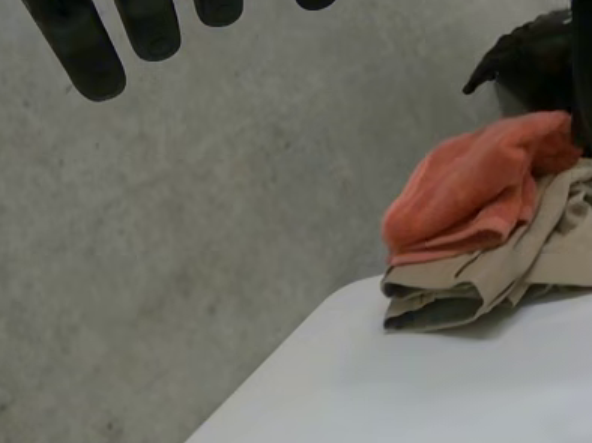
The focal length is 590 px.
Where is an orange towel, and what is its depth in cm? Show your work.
Position in the image: (466, 197)
Edges: (384, 225), (580, 153)
Size in pixels = √((580 − 384)² + (225 − 153)²) = 209 px
Physical size ≈ 22.3 cm
Distance = focal length × physical size ÷ size in pixels = 590 × 22.3 ÷ 209 = 63.0 cm
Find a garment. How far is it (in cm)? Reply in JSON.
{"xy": [556, 250], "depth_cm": 57.5}
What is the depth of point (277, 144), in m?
0.984
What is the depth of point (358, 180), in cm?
112.1
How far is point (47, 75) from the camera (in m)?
0.720
